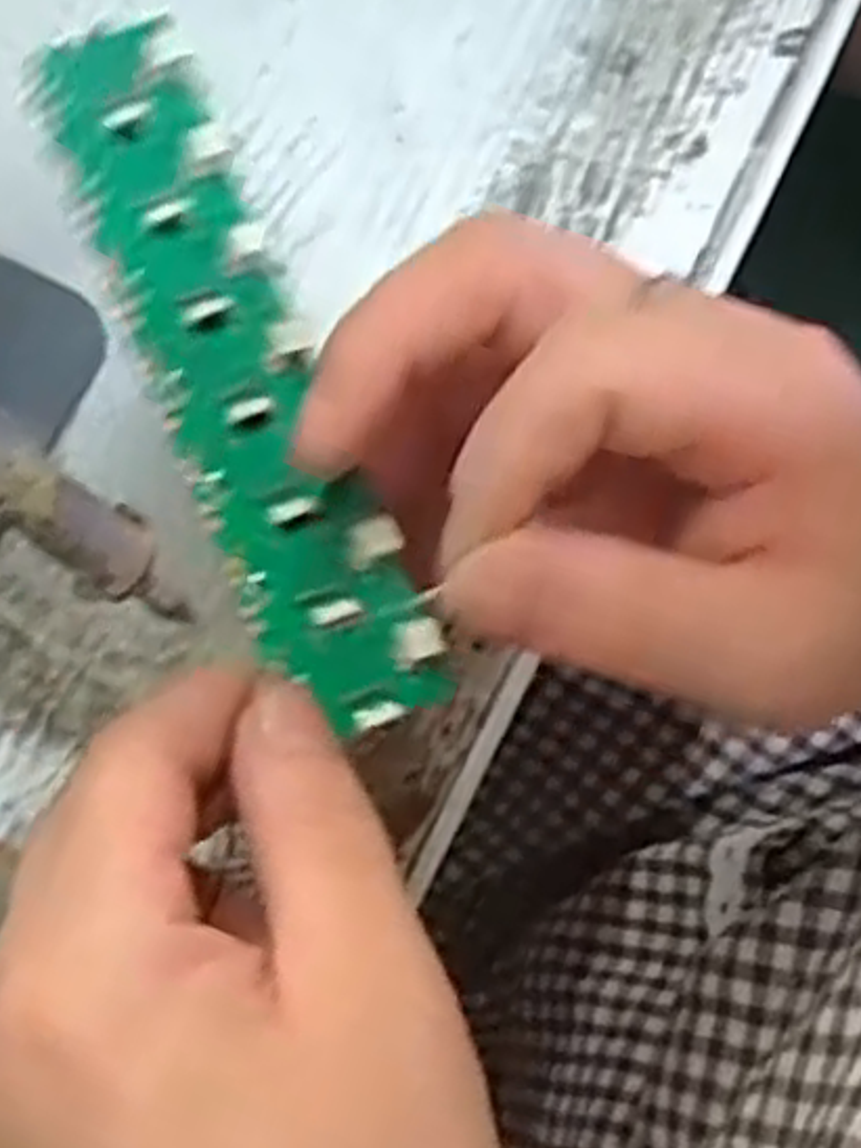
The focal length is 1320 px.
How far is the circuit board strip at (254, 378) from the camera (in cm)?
23.5
